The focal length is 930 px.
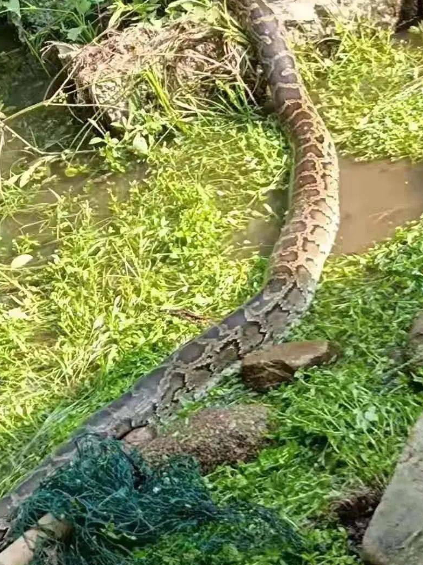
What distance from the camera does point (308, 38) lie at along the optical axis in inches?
337

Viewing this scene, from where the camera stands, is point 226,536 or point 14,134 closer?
point 226,536

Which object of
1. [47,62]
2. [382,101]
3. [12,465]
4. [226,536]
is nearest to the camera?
[226,536]

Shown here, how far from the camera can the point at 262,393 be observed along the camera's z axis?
545 cm

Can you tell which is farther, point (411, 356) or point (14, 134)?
point (14, 134)

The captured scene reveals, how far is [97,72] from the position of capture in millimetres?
8438

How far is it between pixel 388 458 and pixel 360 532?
46 cm

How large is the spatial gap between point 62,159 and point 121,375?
10.2 feet

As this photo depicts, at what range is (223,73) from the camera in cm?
830

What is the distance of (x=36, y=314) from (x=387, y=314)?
2566 mm

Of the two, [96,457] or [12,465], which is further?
[12,465]

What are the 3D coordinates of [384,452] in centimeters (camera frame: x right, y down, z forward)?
(85, 84, 456)

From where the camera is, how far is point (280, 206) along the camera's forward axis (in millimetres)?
7132

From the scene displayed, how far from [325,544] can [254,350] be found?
1875 millimetres

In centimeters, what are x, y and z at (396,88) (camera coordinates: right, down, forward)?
(153, -160, 775)

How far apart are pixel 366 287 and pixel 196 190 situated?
1901 millimetres

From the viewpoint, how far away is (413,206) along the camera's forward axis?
6.64 meters

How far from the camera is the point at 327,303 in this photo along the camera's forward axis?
6.00 m

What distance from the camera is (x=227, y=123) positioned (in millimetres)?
8077

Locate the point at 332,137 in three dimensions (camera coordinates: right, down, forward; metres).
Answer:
(0.97, -1.16, 7.48)

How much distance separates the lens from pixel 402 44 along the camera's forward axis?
8.39m

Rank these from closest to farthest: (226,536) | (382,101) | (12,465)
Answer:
(226,536)
(12,465)
(382,101)

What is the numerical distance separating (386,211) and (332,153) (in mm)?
776
